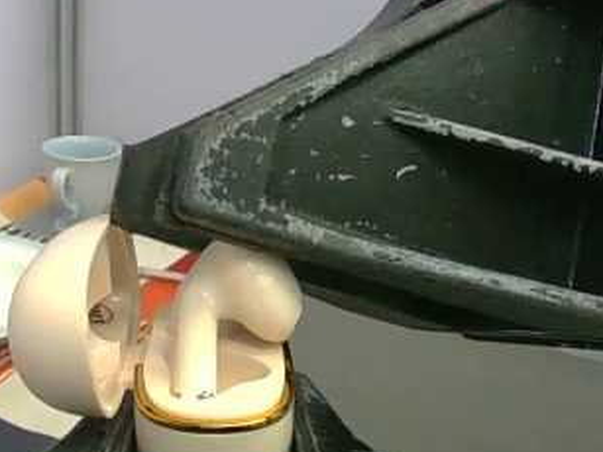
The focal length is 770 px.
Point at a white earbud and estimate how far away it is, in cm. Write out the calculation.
Position in the image: (236, 283)
Opposite edges: (171, 320), (297, 320)
Size in pixels = 297 - 171 = 126 px
Physical size ≈ 1.9 cm
Distance = focal length × physical size / size in pixels = 770 × 1.9 / 126 = 11.6 cm
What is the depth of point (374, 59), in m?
0.11
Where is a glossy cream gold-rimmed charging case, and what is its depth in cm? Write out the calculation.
Position in the image: (215, 445)
Opposite edges: (21, 378), (291, 410)
Size in pixels = √((291 - 21)² + (410 - 378)²) = 272 px
Physical size ≈ 3.6 cm
Distance = focal length × physical size / size in pixels = 770 × 3.6 / 272 = 10.2 cm
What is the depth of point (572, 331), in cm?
11.8
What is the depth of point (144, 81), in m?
0.93
